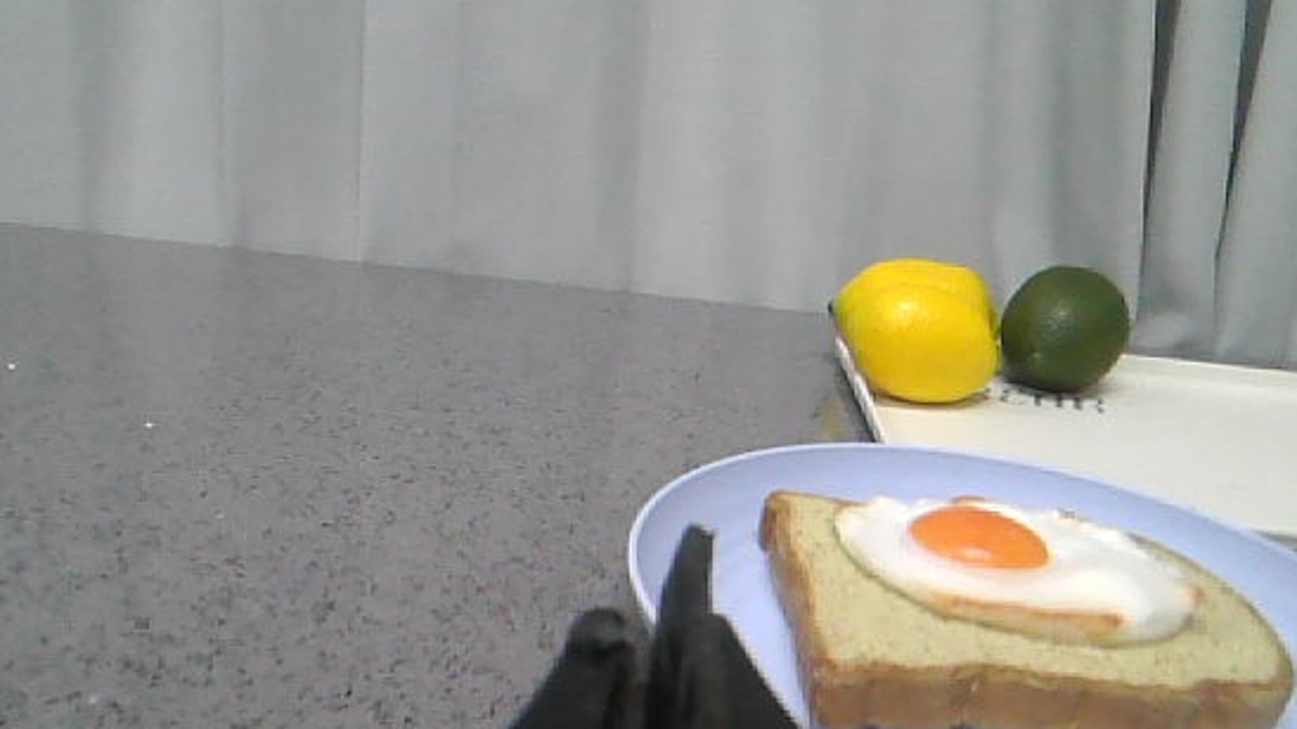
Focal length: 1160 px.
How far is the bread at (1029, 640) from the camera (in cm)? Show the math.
Real size ~ 13.6 cm
Edge pixels: (785, 609), (1292, 674)
Size in pixels = sqrt((1292 - 785)**2 + (674 - 609)**2) = 511 px
Depth = focal length * real size / size in pixels = 1160 * 13.6 / 511 = 30.9 cm
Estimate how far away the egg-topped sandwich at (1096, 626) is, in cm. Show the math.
Real size ~ 14.1 cm
Edge pixels: (784, 607), (1277, 638)
Size in pixels = sqrt((1277 - 784)**2 + (638 - 607)**2) = 494 px
Depth = focal length * real size / size in pixels = 1160 * 14.1 / 494 = 33.1 cm
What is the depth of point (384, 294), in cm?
70.8
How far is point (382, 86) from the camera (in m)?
0.736
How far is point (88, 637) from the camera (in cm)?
31.5
